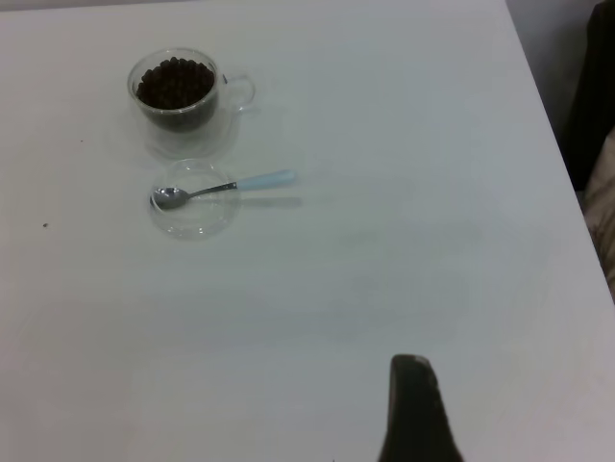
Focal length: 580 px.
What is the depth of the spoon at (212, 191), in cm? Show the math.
Physical size ≈ 14.2 cm
Edge pixels: (150, 200), (294, 180)
Size in pixels = √((294 − 150)² + (200 − 180)²) = 145 px
Distance from the camera = focal length × physical size / size in pixels = 580 × 14.2 / 145 = 56.8 cm
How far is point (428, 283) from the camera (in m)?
0.517
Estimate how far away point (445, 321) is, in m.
0.497
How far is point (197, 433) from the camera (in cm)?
45.5
